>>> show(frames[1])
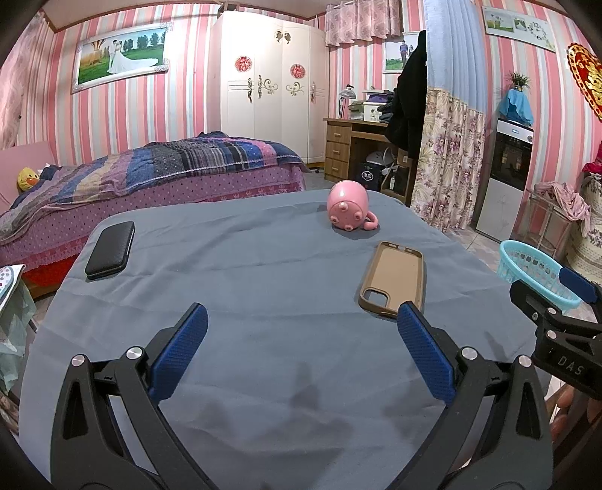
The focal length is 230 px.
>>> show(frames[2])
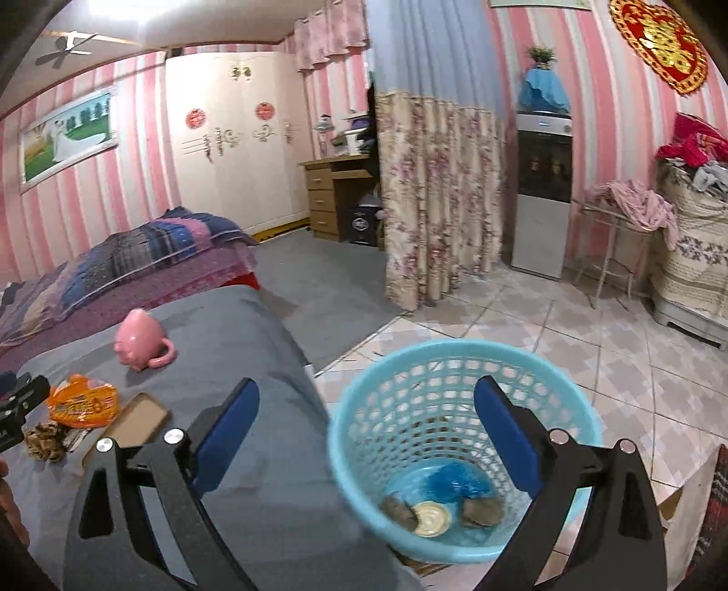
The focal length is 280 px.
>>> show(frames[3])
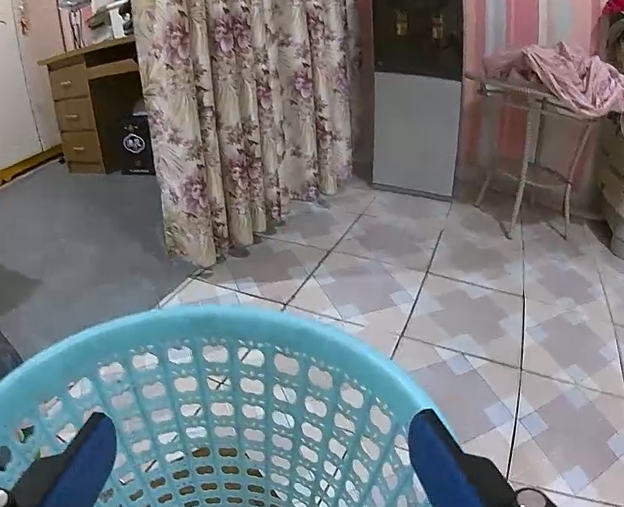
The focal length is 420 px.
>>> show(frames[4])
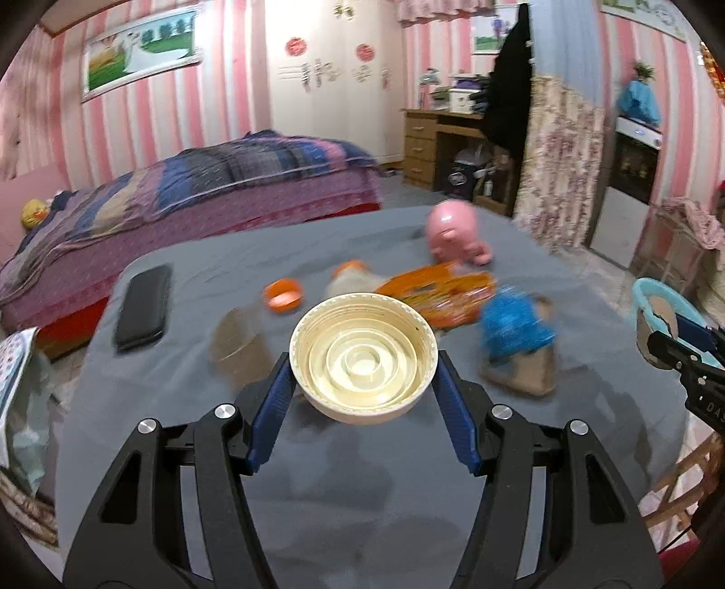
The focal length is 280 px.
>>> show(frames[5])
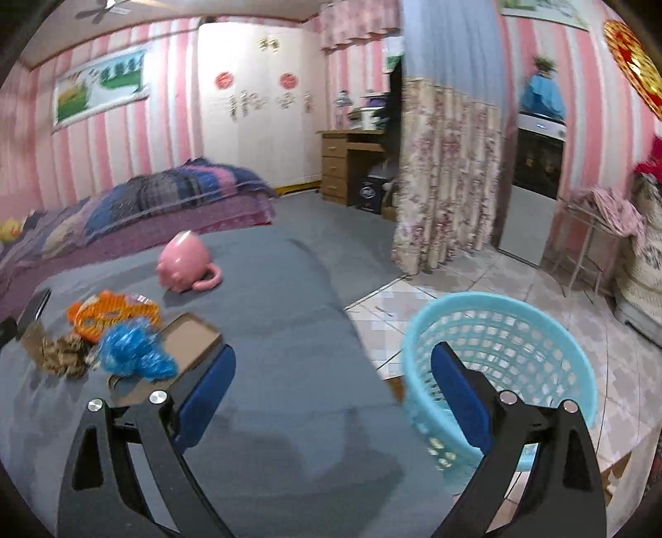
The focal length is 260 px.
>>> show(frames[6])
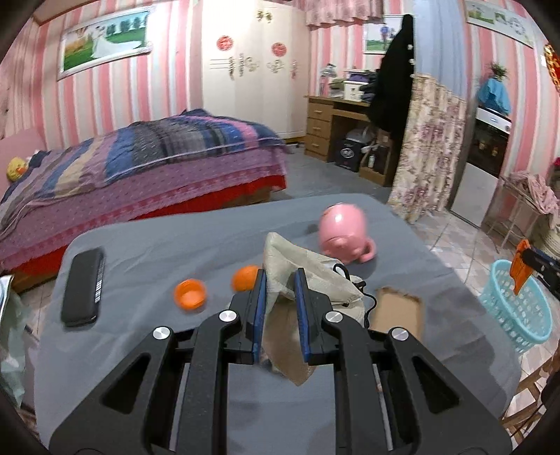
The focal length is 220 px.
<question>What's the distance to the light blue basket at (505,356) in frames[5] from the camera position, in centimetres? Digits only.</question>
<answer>31.1</answer>
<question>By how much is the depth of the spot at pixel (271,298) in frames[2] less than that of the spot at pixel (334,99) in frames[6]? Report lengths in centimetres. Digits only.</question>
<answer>35.6</answer>
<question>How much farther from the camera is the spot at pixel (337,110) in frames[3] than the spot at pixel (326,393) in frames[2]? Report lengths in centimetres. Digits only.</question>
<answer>54.0</answer>
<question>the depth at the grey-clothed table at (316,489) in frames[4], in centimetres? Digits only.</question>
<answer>15.6</answer>
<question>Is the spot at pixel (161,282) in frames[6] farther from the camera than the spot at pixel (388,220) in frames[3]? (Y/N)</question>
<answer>N</answer>
